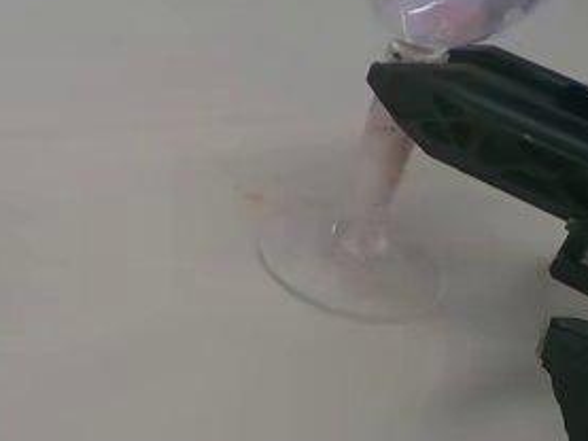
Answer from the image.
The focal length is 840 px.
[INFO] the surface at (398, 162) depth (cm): 28.4
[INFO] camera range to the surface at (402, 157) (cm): 28.4
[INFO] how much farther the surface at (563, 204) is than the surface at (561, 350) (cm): 13.2
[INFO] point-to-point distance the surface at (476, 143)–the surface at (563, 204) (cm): 2.9
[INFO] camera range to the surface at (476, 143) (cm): 24.2
